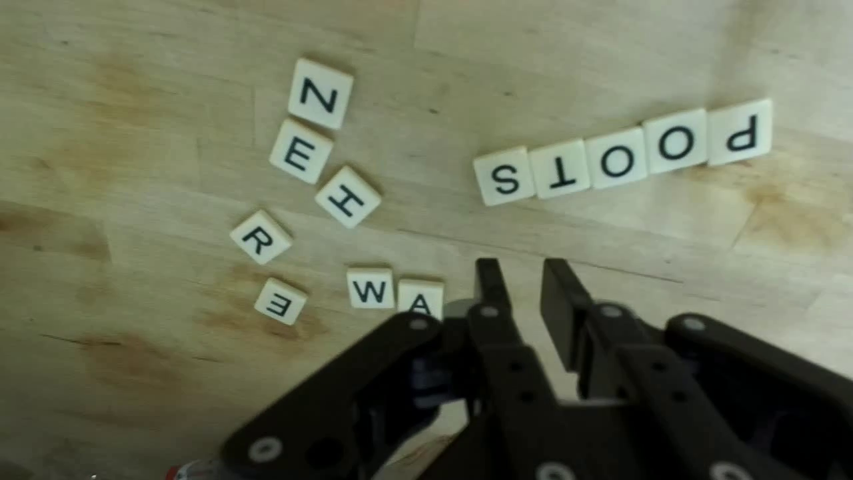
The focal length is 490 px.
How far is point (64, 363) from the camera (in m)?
0.254
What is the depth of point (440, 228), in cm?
19.0
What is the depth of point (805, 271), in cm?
18.5
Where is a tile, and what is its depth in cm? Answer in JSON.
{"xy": [420, 293], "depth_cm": 20.3}
